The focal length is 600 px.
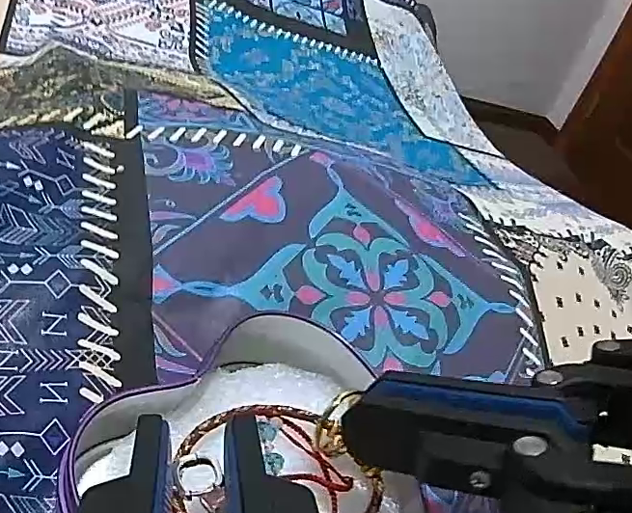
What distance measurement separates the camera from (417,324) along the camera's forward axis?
0.243 meters

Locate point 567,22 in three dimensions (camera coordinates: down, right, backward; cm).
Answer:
(-83.9, 94.5, -190.7)

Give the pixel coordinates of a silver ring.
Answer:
(197, 472)

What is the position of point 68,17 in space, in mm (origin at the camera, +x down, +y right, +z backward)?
(-209, -203, -447)

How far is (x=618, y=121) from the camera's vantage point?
193.6 centimetres

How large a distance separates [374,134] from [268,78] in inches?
4.37

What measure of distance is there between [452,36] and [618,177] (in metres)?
0.790

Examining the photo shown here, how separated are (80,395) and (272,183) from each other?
0.132 metres

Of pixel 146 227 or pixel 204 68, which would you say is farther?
pixel 204 68

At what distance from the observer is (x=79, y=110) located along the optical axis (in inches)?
9.67

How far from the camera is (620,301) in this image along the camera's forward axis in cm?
36.3

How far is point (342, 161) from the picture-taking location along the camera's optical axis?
1.000 feet

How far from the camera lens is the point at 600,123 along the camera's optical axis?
6.588ft

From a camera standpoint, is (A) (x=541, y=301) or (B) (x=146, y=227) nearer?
(B) (x=146, y=227)

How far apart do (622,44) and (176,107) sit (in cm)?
212.2

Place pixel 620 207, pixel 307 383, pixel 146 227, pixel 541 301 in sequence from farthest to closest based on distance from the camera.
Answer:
pixel 620 207, pixel 541 301, pixel 146 227, pixel 307 383

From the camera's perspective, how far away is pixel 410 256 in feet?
0.866

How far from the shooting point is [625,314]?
35.5 centimetres
